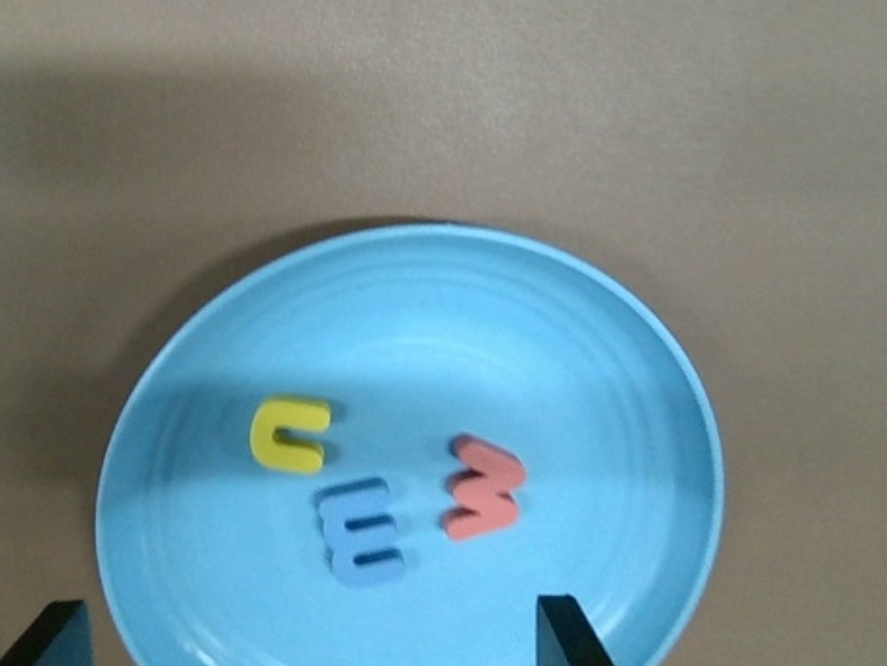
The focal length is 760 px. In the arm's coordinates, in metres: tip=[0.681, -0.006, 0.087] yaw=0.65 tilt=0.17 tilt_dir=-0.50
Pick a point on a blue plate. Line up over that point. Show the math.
Blue plate: pixel (616, 389)
Going straight down, the gripper lands at: (311, 454)
Gap right in the image ≈ 0.099 m
Gap up in the image ≈ 0.018 m
Image right, in the arm's axes = (cos(yaw), sin(yaw)) = (cos(0.65), sin(0.65)) = (0.796, 0.605)
Image up, in the arm's axes = (-sin(yaw), cos(yaw)) = (-0.605, 0.796)
Move = gap right · image right + gap up · image up = 0.099 · (0.796, 0.605) + 0.018 · (-0.605, 0.796) = (0.068, 0.074) m
Target = tip + move = (0.681, -0.006) + (0.068, 0.074) = (0.749, 0.068) m
Distance to move = √(0.068² + 0.074²) = 0.100 m
Lined up before moving (within 0.02 m)? 0.100 ≥ 0.02, so no
